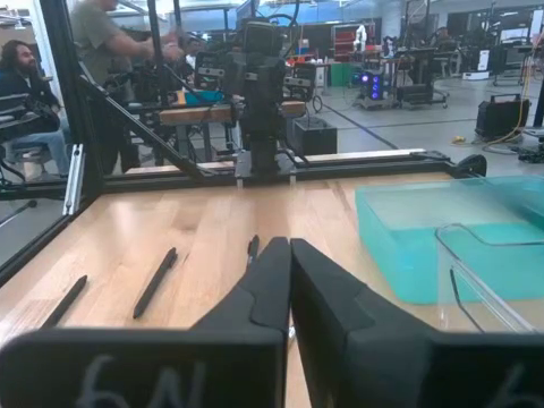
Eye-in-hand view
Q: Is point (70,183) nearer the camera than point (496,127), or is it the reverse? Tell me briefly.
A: Weighing point (70,183) against point (496,127) for camera distance, the nearer is point (70,183).
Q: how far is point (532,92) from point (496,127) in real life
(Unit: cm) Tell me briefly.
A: Taking depth into account, point (496,127) and point (532,92) are 62.1 cm apart.
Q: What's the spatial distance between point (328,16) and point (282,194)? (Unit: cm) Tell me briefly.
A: The Euclidean distance from point (328,16) to point (282,194) measures 426.8 cm.
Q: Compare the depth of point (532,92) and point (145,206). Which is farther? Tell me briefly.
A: Comparing point (532,92) with point (145,206), the object at greater depth is point (532,92).
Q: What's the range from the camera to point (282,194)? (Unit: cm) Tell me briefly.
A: Looking through the camera, point (282,194) is about 69.5 cm away.
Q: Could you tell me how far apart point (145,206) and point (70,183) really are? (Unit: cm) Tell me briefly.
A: The segment joining point (145,206) and point (70,183) has a length of 15.5 cm.
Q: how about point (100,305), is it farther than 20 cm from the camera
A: yes
